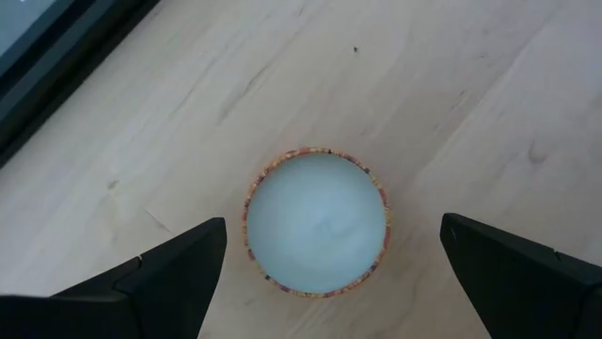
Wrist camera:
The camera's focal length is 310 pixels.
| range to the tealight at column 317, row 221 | 4.8 inches. |
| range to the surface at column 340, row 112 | 6.1 inches. |
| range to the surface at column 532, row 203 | 6.2 inches. |
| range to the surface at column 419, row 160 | 6.1 inches. |
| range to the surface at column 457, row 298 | 6.1 inches. |
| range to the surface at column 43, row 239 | 5.7 inches. |
